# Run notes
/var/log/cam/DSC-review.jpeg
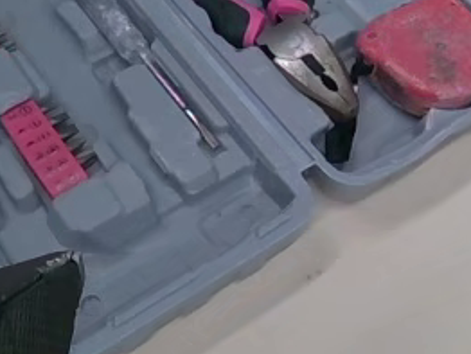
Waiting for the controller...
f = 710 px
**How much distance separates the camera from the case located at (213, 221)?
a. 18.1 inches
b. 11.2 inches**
b. 11.2 inches

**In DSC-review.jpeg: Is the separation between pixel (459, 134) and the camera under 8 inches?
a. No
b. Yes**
a. No

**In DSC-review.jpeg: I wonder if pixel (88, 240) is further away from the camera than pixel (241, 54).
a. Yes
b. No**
b. No

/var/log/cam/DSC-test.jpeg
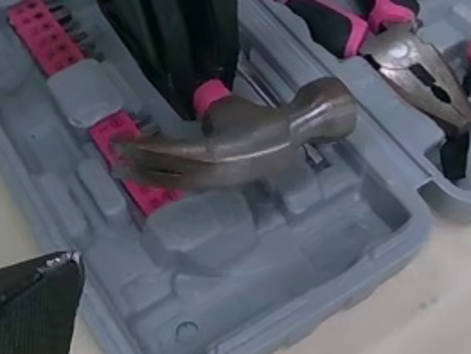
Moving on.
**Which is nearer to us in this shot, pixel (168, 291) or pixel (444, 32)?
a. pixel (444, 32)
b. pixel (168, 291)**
b. pixel (168, 291)

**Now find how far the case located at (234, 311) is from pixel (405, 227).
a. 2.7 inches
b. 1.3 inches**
a. 2.7 inches

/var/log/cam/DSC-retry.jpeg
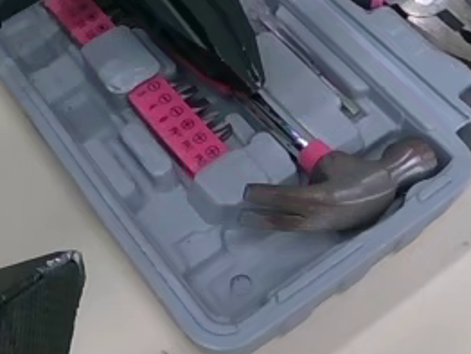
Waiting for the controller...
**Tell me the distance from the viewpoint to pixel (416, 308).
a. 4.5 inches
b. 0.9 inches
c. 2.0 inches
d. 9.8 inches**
d. 9.8 inches

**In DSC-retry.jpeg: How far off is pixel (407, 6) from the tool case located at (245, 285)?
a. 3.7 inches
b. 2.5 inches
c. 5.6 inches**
c. 5.6 inches

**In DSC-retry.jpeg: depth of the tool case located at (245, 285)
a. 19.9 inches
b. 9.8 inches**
b. 9.8 inches

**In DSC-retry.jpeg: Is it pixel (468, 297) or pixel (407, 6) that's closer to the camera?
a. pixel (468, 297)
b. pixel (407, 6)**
a. pixel (468, 297)

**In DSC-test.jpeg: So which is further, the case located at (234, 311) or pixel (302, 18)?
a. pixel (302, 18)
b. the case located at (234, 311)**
a. pixel (302, 18)

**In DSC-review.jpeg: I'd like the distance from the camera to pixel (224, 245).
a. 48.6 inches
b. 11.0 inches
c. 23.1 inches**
b. 11.0 inches

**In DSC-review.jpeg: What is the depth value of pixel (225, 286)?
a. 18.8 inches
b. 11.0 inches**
b. 11.0 inches

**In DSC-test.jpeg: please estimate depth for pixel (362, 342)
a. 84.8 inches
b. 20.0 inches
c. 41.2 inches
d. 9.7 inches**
d. 9.7 inches

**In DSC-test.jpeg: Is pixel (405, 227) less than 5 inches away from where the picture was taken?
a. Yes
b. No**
b. No

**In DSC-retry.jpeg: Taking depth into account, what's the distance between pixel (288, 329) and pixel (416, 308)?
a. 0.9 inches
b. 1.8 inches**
b. 1.8 inches

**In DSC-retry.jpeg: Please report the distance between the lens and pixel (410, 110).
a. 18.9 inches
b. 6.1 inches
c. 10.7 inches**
c. 10.7 inches

